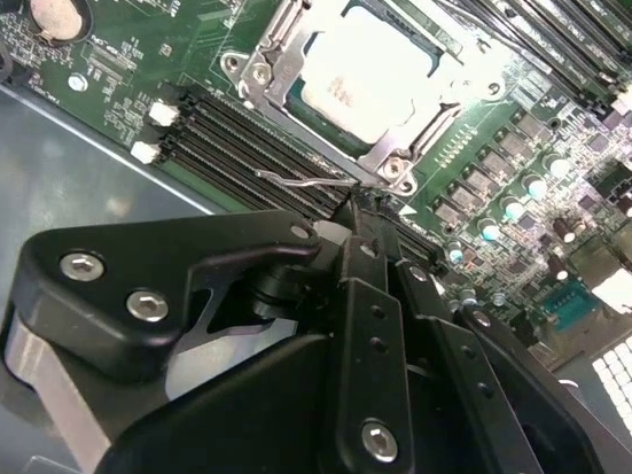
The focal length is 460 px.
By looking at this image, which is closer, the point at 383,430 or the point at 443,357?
the point at 383,430

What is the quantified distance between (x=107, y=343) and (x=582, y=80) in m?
0.195

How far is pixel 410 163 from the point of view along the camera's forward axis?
0.201 meters

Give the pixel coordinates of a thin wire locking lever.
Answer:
(307, 181)

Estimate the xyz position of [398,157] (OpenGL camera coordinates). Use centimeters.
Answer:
(3.6, 3.5, -20.0)

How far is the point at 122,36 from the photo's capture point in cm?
19.0

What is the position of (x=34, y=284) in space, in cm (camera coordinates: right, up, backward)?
(-4.1, -0.7, -6.7)

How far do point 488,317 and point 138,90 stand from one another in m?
0.171

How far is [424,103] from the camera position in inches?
7.31

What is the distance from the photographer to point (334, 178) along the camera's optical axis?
0.697ft

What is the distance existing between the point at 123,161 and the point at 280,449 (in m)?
0.183

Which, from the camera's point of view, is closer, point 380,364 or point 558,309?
point 380,364

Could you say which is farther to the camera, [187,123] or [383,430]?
[187,123]

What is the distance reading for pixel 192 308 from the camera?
0.301ft

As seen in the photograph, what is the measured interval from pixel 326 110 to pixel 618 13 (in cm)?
11.5

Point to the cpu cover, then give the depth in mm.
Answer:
[268, 41], 180 mm

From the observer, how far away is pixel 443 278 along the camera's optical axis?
216mm

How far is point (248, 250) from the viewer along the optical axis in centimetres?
9.6

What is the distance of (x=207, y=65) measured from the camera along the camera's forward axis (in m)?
0.193
